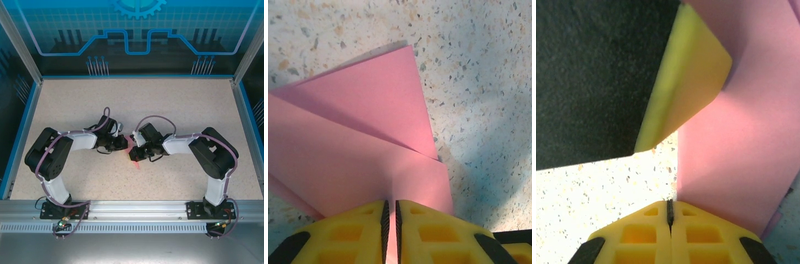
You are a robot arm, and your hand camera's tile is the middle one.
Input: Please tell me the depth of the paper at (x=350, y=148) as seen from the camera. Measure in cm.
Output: approximately 7.7cm
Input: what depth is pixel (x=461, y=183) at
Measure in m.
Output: approximately 0.127m
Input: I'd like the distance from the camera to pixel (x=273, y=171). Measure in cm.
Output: approximately 6.4cm
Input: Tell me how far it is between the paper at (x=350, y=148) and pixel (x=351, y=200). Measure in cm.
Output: approximately 2.1cm
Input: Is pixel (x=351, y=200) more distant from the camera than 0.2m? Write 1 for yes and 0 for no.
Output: 0
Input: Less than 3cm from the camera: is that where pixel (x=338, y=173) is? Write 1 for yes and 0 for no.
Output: 0
